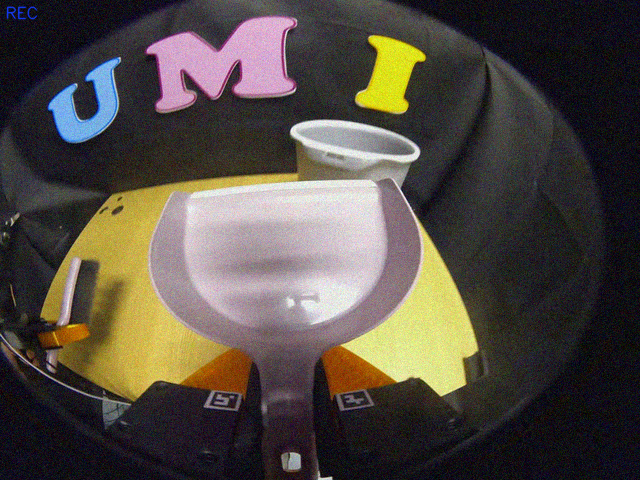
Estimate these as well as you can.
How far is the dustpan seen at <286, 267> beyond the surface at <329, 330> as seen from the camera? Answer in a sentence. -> The extra depth of the dustpan seen at <286, 267> over the surface at <329, 330> is 2.7 cm.
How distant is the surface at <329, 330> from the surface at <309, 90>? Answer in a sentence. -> The vector from the surface at <309, 90> to the surface at <329, 330> has a length of 60.2 cm.
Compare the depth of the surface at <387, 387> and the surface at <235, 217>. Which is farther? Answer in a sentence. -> Of the surface at <387, 387> and the surface at <235, 217>, the one sitting further away is the surface at <235, 217>.
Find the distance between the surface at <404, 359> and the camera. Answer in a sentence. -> The distance between the lens and the surface at <404, 359> is 33.4 cm.
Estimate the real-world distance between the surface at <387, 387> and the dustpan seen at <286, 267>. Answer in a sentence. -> Going straight from the surface at <387, 387> to the dustpan seen at <286, 267> covers 11.9 cm.
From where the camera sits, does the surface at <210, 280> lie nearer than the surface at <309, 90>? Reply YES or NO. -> YES
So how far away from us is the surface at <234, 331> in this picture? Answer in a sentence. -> From the viewpoint of this photo, the surface at <234, 331> is 12.2 cm away.
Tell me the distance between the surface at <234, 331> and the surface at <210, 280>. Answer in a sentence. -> In the real scene, the surface at <234, 331> and the surface at <210, 280> are separated by 5.1 cm, point to point.
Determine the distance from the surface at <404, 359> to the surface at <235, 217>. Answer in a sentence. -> The segment joining the surface at <404, 359> and the surface at <235, 217> has a length of 41.0 cm.
